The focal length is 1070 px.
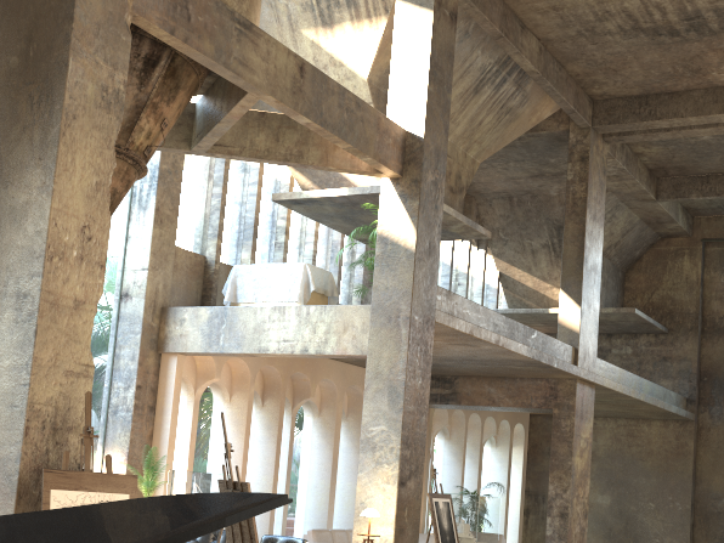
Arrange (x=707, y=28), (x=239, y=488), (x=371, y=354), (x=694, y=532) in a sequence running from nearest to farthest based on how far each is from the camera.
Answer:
(x=239, y=488) < (x=371, y=354) < (x=707, y=28) < (x=694, y=532)

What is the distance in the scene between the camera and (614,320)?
27.2 meters

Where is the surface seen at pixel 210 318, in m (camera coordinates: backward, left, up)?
(-16.09, 2.28, -0.72)

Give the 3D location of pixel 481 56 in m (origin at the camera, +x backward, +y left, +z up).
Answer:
(-18.49, -2.04, 3.64)

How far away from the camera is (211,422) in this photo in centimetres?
5515

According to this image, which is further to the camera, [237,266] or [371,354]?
[237,266]

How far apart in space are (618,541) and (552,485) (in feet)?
30.6

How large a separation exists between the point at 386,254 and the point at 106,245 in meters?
6.49

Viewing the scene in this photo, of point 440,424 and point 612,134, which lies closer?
point 612,134

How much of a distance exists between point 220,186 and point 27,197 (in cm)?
1001

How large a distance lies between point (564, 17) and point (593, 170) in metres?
4.27

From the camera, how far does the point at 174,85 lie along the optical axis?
1174cm

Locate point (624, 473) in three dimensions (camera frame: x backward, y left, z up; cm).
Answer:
(-2848, -708, -543)

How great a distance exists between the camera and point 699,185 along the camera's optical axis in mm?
25369

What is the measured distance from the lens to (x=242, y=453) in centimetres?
1781

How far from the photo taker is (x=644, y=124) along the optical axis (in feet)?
68.2

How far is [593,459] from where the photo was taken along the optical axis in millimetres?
28979

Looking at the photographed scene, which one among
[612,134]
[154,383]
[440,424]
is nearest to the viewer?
[154,383]

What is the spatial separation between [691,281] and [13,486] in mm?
24130

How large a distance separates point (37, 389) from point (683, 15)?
43.3 ft

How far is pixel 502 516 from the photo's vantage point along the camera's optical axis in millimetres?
27648

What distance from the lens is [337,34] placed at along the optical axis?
1687 centimetres
